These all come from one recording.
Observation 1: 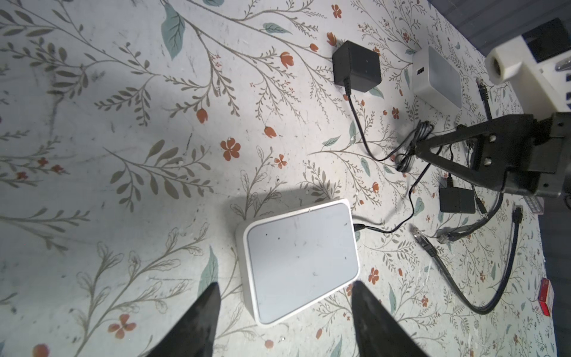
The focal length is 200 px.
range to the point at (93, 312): 11 centimetres
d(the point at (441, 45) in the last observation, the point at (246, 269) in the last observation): 49 centimetres
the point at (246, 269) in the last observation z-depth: 14 centimetres
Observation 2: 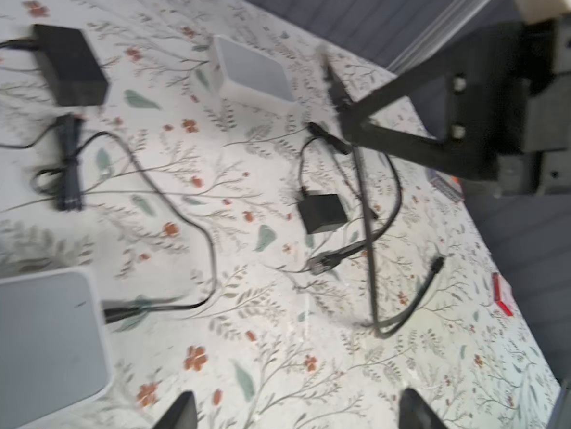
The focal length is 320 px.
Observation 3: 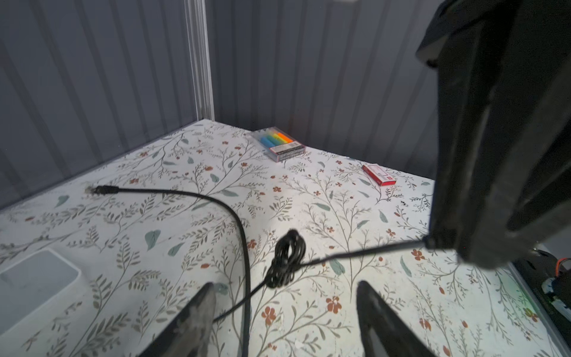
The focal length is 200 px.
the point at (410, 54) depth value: 43 centimetres
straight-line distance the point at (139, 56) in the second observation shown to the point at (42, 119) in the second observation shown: 12 centimetres
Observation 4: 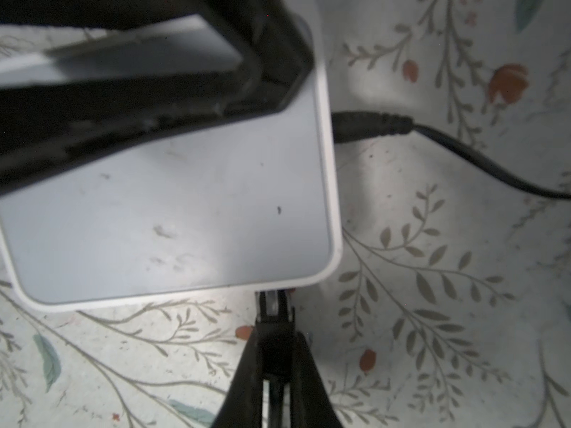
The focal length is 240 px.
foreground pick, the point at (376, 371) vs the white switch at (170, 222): the white switch at (170, 222)
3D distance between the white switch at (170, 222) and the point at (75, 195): 3 centimetres
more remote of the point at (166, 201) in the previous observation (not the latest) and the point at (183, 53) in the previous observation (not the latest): the point at (183, 53) in the previous observation (not the latest)
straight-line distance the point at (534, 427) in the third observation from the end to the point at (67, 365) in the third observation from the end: 61 centimetres
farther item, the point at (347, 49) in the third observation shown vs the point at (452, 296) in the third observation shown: the point at (347, 49) in the third observation shown
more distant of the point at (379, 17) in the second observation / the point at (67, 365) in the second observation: the point at (379, 17) in the second observation
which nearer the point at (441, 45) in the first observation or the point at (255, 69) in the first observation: the point at (255, 69) in the first observation
